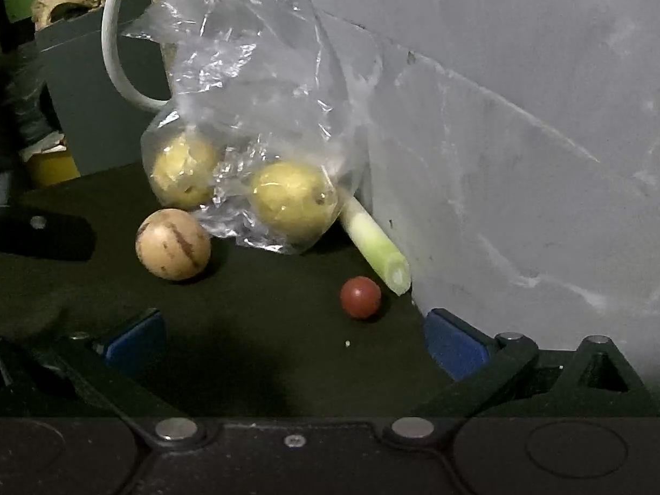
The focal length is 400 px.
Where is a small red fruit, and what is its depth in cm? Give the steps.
Location: (362, 298)
Edges: (361, 276), (361, 320)
Size in the image = 320 - 276 = 44 px
Physical size ≈ 2.5 cm
Distance = focal length * physical size / size in the image = 400 * 2.5 / 44 = 22.7 cm
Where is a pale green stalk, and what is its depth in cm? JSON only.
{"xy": [375, 246], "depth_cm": 25.1}
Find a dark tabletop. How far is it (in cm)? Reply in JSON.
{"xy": [280, 317], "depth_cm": 23.8}
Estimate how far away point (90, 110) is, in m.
0.956
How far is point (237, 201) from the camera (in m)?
0.289
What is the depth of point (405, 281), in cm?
23.9
